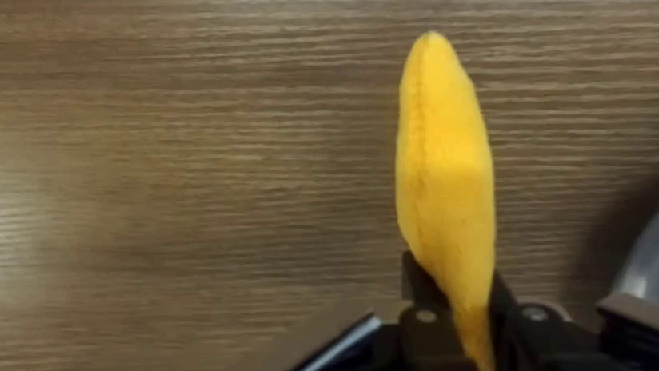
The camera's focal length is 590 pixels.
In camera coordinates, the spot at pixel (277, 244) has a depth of 239 mm.
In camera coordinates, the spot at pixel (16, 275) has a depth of 248 mm.
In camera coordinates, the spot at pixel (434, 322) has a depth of 124 mm.
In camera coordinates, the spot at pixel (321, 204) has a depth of 234 mm.
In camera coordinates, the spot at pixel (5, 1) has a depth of 223 mm.
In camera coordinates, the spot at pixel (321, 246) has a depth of 238 mm.
